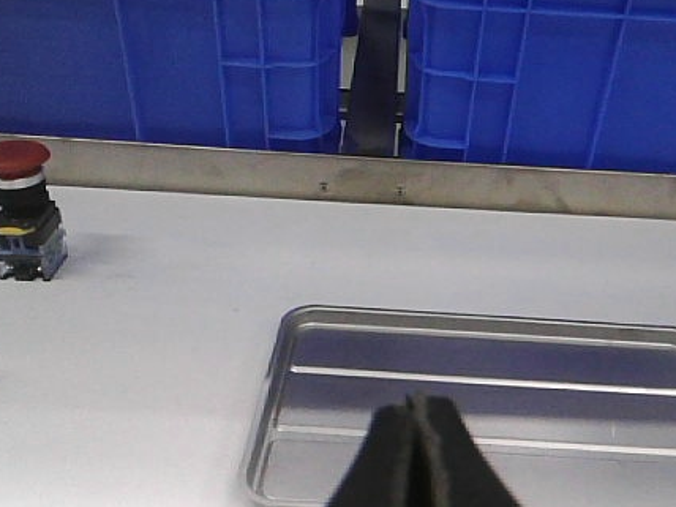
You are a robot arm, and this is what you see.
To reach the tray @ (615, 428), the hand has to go right.
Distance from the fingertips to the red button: thirty-nine centimetres.
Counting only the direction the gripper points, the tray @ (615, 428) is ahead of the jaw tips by twenty-three centimetres.
